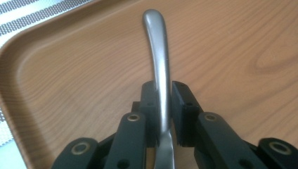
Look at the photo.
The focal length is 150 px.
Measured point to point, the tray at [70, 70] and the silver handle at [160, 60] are 69 millimeters apart.
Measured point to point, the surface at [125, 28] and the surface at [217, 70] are 86 millimeters apart.
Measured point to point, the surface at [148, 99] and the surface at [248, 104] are 90 millimeters apart.
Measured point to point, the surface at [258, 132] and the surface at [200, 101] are 49 millimeters apart.
